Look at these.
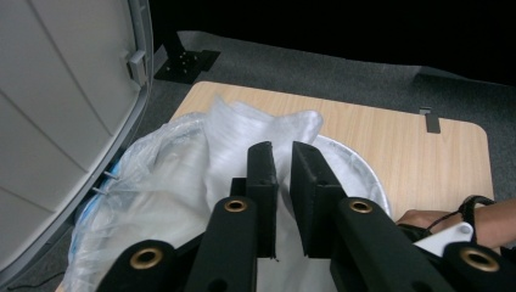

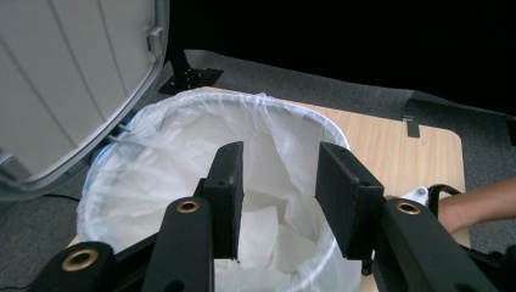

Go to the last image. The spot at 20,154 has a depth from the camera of 16.8 cm.
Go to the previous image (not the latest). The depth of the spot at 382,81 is 141.8 cm.
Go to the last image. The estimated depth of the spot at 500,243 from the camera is 97.9 cm.
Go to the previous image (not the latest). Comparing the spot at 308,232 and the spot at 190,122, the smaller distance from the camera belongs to the spot at 308,232.
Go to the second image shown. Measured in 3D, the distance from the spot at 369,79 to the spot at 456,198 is 105.5 cm.
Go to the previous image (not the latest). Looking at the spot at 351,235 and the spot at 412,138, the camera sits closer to the spot at 351,235.
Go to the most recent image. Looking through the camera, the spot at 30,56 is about 14.9 cm away.
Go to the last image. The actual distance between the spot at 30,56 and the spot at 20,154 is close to 6.4 cm.
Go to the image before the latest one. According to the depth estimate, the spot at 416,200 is 41.1 cm from the camera.
